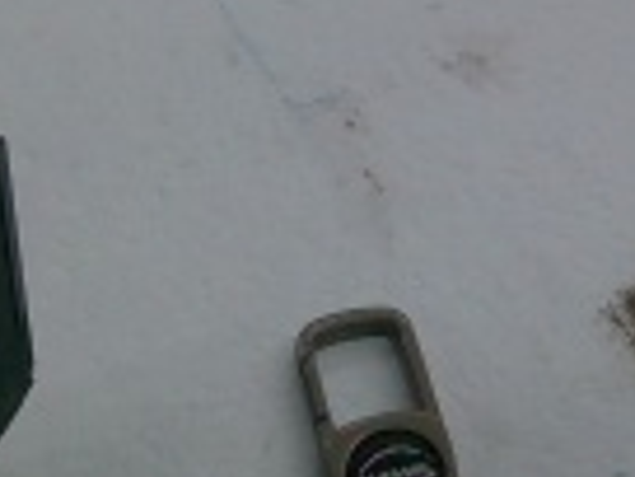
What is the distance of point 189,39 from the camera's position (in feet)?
0.755

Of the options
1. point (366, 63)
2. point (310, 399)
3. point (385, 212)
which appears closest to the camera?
point (310, 399)

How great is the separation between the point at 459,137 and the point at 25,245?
0.090 meters

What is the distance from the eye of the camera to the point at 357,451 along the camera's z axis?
0.168 meters

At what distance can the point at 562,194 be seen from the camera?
207 millimetres

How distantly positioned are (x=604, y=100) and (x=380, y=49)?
52 mm

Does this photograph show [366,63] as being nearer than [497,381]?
No

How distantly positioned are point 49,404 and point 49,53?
0.084 m

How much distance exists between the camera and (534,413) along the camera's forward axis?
0.179m

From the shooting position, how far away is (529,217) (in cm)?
20.3

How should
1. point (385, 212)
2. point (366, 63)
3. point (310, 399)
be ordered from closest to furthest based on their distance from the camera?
point (310, 399) → point (385, 212) → point (366, 63)

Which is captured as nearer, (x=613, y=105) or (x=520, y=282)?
(x=520, y=282)

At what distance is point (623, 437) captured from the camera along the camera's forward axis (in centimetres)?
17.7

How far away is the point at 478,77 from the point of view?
0.738 feet

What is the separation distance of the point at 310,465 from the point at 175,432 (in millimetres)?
23

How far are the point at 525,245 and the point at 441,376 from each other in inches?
1.33

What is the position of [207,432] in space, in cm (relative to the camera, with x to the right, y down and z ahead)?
(-1.8, 3.2, 17.7)

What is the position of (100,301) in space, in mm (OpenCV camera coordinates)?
(-39, 11, 191)

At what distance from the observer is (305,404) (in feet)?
0.590

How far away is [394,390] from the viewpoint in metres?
0.181

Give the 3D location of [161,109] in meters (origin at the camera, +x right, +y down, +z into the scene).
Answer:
(-0.033, -0.028, 0.218)

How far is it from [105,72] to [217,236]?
0.167 ft

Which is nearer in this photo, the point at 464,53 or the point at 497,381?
the point at 497,381
